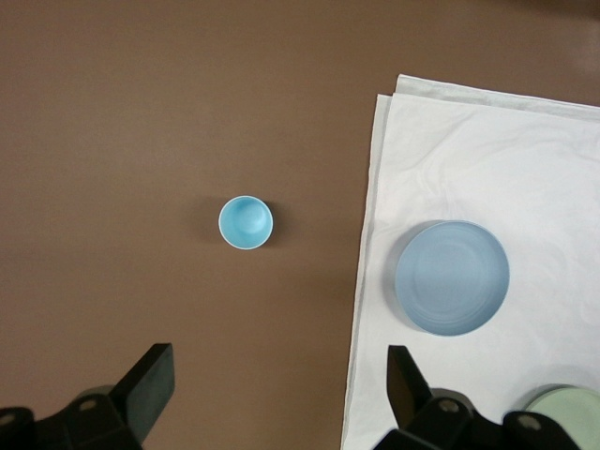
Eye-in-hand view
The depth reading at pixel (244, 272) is 605 mm.
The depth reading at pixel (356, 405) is 641 mm.
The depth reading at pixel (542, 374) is 657 mm.
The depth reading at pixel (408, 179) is 602 mm.
